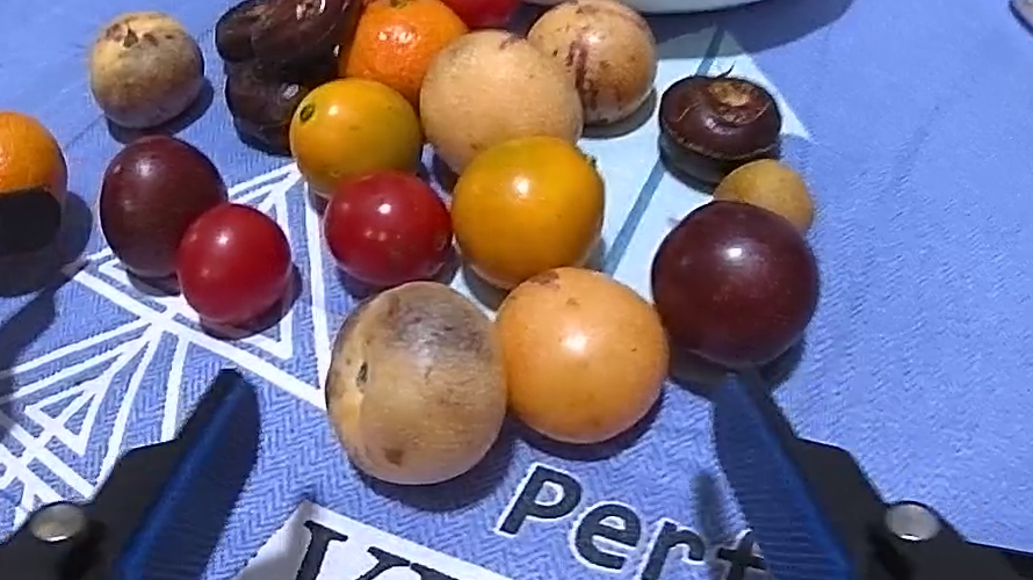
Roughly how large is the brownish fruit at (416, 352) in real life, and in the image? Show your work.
Real size ~ 4.0 cm
Endpoints: (416, 282), (416, 484)
Size in pixels = 484 - 282 = 202 px
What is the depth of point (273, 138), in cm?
22.6
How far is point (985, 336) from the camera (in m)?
0.16
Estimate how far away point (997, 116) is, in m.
0.23
